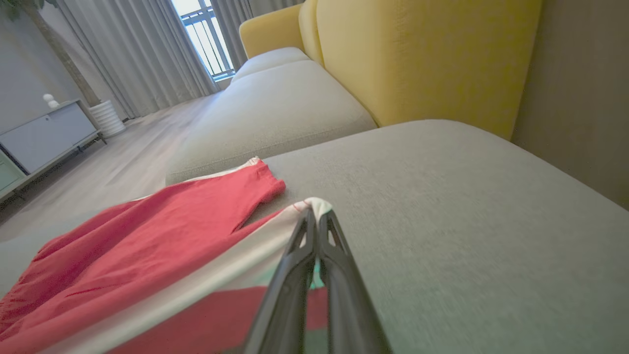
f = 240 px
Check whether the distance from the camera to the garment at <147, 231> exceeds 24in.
nope
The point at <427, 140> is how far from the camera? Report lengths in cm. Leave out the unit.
35.4
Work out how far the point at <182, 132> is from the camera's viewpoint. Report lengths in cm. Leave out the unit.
218.1
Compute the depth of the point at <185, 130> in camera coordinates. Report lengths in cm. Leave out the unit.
221.2
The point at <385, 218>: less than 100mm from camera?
nope
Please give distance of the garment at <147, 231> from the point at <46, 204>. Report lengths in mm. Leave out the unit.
2164
